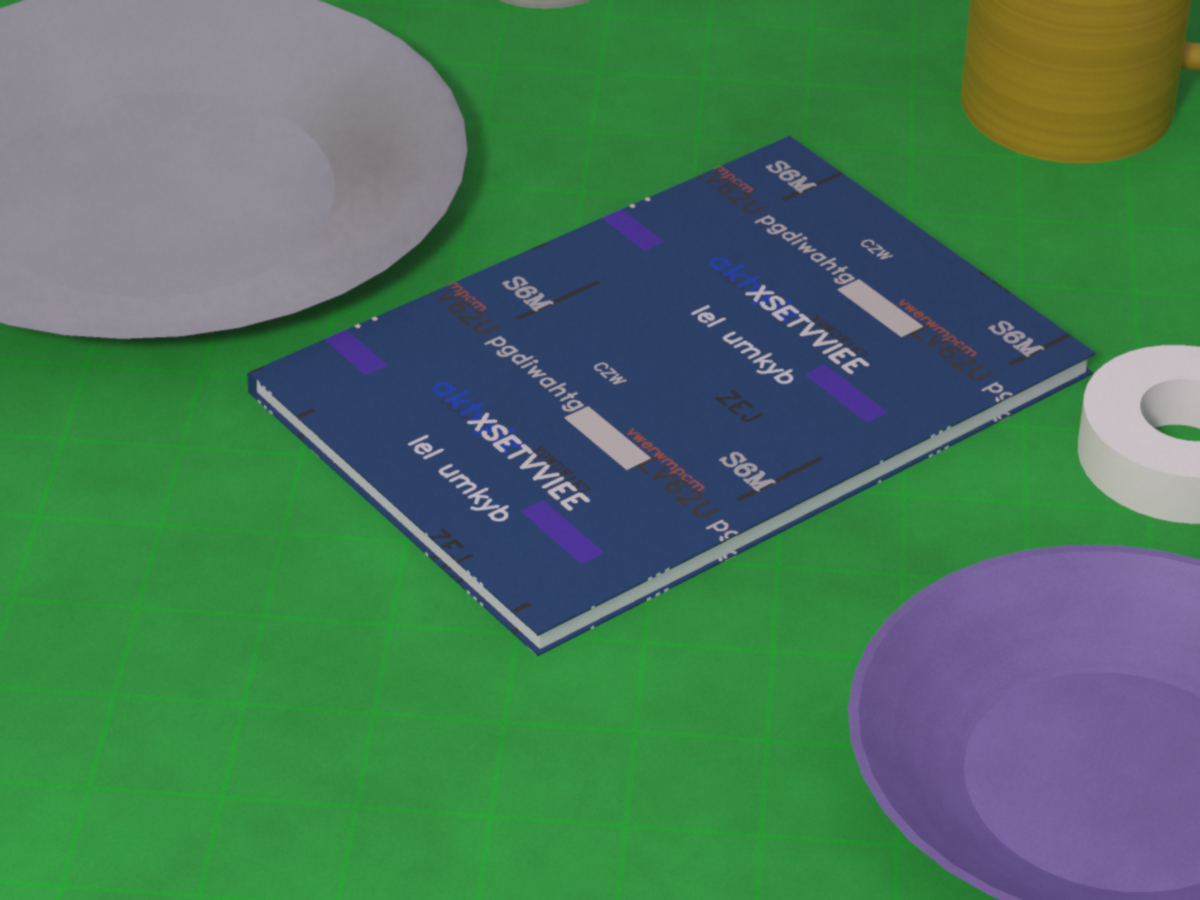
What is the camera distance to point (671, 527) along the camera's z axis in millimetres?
1083

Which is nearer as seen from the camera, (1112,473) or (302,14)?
(1112,473)

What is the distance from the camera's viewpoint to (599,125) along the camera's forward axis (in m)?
1.270

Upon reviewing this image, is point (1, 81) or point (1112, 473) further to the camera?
point (1, 81)

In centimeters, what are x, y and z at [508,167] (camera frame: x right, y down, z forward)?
(-3.3, -10.1, 124.9)

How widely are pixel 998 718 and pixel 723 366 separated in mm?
178

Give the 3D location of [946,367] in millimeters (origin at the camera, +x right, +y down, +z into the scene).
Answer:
(114, -27, 1148)

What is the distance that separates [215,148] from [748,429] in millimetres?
246

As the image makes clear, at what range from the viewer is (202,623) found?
1.059 meters

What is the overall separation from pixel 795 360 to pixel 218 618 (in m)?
0.217

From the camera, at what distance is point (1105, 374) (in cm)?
113.1

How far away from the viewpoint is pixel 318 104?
1263 mm

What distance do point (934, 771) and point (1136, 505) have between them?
14.8 cm

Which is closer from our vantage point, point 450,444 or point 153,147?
point 450,444

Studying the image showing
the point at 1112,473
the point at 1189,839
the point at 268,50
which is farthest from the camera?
the point at 268,50

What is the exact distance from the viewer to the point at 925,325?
3.825ft

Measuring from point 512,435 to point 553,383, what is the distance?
0.030 meters

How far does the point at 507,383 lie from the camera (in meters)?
1.137

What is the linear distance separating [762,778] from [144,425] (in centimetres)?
25.2

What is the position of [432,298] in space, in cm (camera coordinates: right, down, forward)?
(-5.6, -5.1, 117.2)

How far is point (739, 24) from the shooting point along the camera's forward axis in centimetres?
132.5

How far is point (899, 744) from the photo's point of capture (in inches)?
39.43

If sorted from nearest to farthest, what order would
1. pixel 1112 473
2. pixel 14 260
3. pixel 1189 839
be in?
pixel 1189 839
pixel 1112 473
pixel 14 260
